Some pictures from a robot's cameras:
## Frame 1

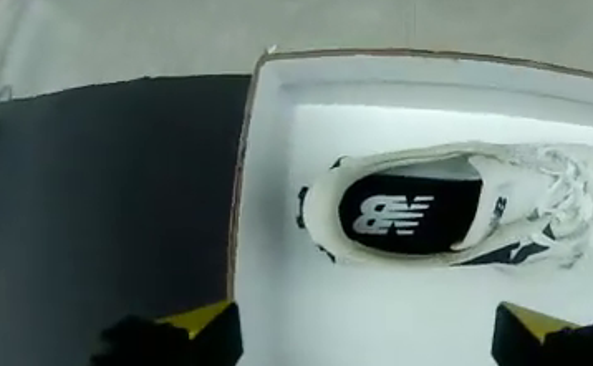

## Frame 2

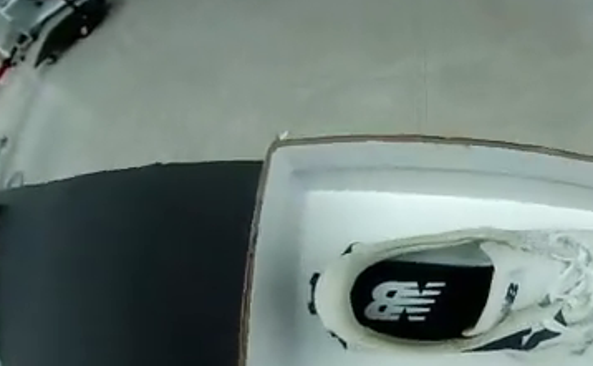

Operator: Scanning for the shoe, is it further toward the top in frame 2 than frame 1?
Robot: no
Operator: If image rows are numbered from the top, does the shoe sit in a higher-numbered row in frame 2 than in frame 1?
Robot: yes
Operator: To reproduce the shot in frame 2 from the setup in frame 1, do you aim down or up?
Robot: up
